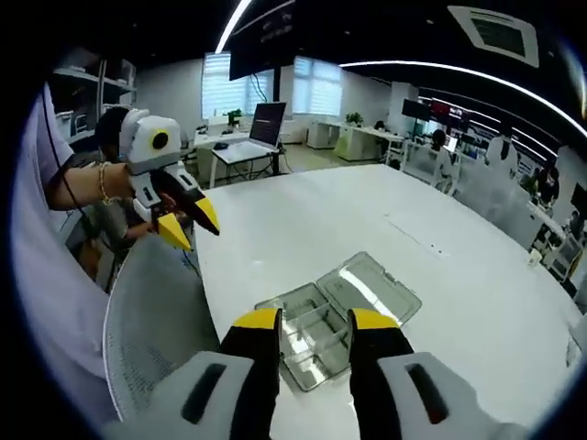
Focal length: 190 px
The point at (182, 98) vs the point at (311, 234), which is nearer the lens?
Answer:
Looking at the point at (182, 98) and the point at (311, 234), the camera sits closer to the point at (311, 234).
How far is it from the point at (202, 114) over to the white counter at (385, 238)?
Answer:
From the point at (202, 114) to the white counter at (385, 238) it is 4.52 m.
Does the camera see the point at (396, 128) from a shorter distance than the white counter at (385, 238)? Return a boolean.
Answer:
False
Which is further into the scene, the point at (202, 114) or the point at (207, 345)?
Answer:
Looking at the point at (202, 114) and the point at (207, 345), the one further back is the point at (202, 114).
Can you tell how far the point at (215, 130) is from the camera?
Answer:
The point at (215, 130) is at a depth of 2.15 m.
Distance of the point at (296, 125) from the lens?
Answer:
The point at (296, 125) lies at roughly 4.51 m from the camera.
